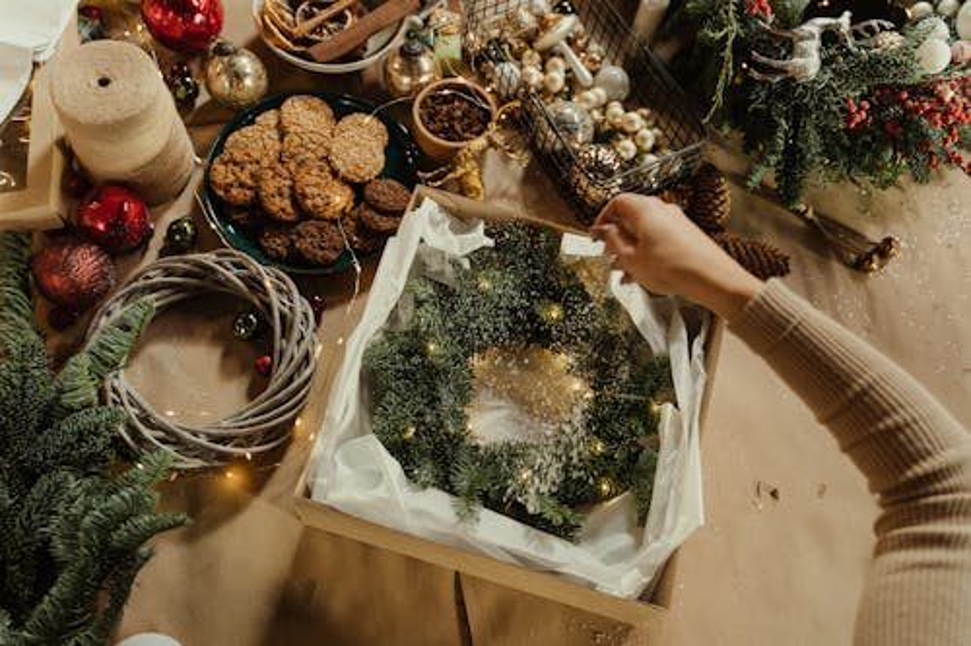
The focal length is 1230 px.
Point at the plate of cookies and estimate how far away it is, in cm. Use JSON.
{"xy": [309, 181], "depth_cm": 127.6}
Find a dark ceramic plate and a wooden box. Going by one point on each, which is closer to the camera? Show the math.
Dark ceramic plate: pixel (340, 107), depth ≈ 136.2 cm
Wooden box: pixel (486, 563), depth ≈ 109.3 cm
Compare the depths: 109.3 < 136.2
Answer: wooden box
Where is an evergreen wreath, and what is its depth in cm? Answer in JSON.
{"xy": [515, 324], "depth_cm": 123.4}
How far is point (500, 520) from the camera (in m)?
1.11
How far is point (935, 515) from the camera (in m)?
0.94
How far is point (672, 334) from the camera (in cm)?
119.3
